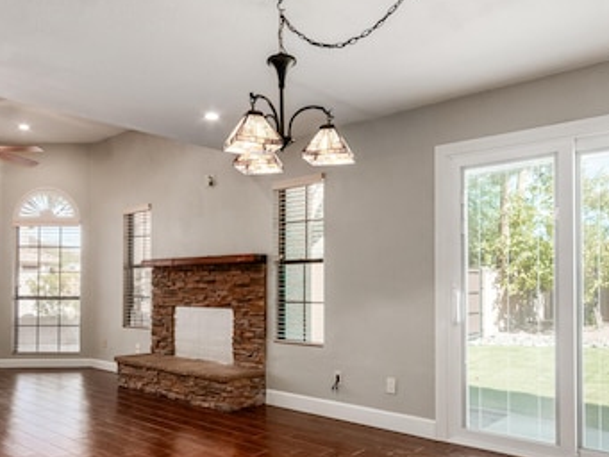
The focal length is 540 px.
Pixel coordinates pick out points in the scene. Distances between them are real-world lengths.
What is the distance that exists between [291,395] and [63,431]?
2144mm

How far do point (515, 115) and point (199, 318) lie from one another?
395 cm

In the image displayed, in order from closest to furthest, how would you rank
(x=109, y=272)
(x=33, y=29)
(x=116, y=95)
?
(x=33, y=29)
(x=116, y=95)
(x=109, y=272)

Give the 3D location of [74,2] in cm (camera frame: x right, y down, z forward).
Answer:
(-120, -116, 283)

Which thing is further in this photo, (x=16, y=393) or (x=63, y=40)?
(x=16, y=393)

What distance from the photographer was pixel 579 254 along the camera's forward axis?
379cm

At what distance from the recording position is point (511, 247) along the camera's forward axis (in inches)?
162

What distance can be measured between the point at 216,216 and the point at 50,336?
3.47 m

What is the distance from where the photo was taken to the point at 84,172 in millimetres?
7875

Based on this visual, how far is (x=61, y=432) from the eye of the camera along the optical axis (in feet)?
14.0

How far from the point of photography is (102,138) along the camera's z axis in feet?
25.2

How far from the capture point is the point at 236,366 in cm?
560

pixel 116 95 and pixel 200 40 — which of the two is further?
pixel 116 95

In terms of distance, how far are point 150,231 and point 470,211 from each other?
4.32 metres

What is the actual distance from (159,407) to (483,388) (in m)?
3.10

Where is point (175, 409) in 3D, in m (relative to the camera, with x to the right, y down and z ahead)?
(-1.29, 1.82, 5.17)

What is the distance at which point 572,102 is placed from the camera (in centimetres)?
387

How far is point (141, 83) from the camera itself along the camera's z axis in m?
3.92

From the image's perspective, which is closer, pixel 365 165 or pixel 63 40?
pixel 63 40

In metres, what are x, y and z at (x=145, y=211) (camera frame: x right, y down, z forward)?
(-2.15, -0.21, 7.16)

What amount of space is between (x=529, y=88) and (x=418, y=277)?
1637 mm

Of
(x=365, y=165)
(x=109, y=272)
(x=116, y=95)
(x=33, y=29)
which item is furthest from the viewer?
(x=109, y=272)

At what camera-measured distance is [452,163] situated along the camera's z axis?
4.43m
